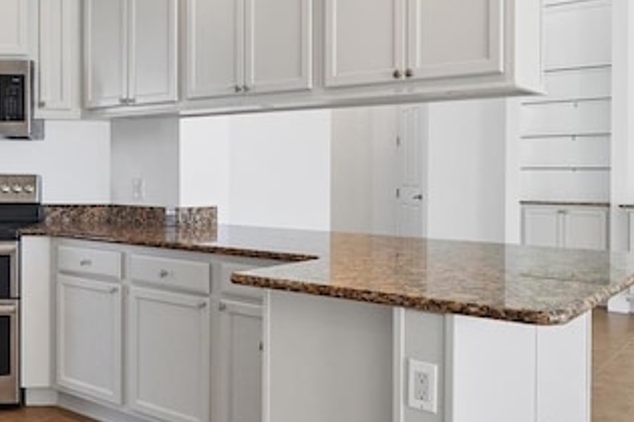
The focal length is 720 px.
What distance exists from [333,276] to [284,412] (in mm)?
401

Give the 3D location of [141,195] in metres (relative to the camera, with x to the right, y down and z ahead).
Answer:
(-0.97, -0.08, 3.89)

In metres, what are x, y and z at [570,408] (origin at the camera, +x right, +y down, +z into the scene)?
(0.82, 0.65, 2.52)

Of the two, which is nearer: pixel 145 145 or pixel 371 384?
pixel 371 384

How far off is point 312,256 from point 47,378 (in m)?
1.75

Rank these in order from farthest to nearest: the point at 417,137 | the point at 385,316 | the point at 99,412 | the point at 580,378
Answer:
1. the point at 417,137
2. the point at 99,412
3. the point at 580,378
4. the point at 385,316

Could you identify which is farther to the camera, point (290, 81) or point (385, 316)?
point (290, 81)

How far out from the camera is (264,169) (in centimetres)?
400

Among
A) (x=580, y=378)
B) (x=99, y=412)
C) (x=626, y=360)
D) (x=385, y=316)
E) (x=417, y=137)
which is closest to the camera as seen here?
(x=385, y=316)

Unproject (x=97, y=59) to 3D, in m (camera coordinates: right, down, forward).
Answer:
(-1.19, -0.82, 3.74)

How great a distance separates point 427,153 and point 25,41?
3610 millimetres

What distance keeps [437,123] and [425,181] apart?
506 millimetres

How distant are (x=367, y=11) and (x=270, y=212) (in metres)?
1.50

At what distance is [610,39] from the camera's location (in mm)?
6375

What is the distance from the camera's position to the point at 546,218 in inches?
254

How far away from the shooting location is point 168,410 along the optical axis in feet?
9.86

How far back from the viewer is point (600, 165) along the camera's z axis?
21.7 ft

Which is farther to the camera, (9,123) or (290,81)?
(9,123)

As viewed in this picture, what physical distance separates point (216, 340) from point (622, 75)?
15.3ft

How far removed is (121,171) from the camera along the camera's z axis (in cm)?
399

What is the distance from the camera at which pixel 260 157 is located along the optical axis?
3.99 meters

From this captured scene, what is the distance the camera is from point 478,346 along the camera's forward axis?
1.80m

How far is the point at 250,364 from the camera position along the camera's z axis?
8.92 ft
